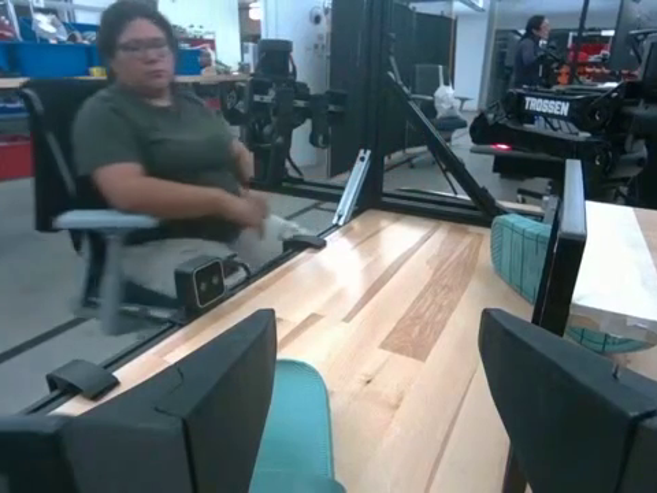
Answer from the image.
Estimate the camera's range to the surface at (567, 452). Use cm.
Depth: 7.1 cm.
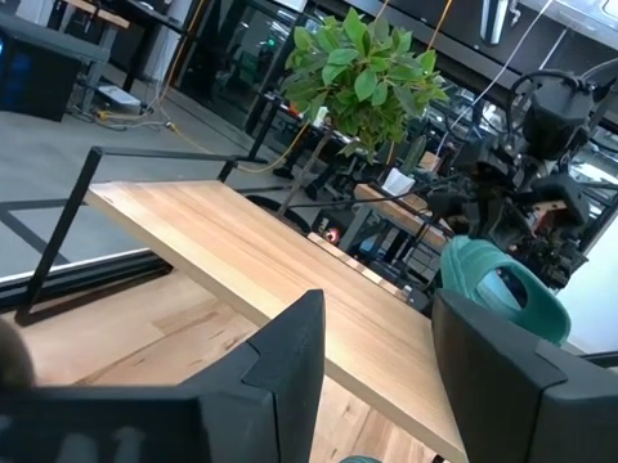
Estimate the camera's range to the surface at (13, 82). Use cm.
Depth: 297.0 cm.
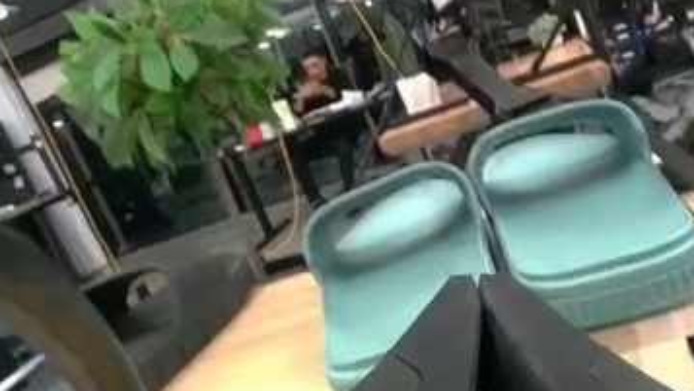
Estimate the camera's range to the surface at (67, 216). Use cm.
Depth: 500.5 cm.
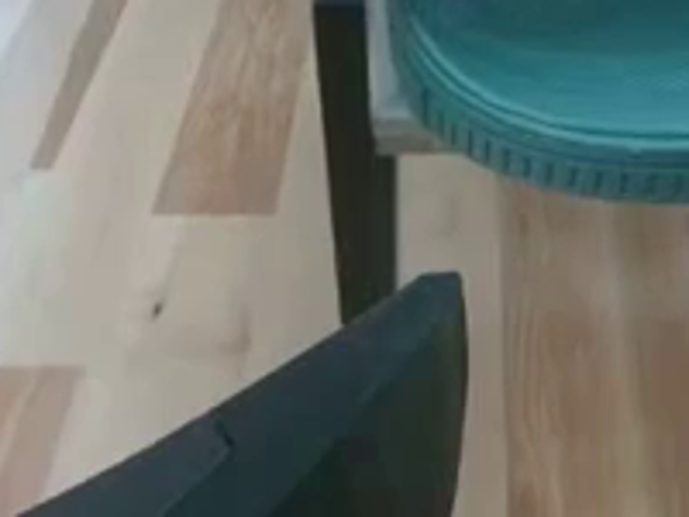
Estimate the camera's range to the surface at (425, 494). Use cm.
Depth: 9.4 cm.
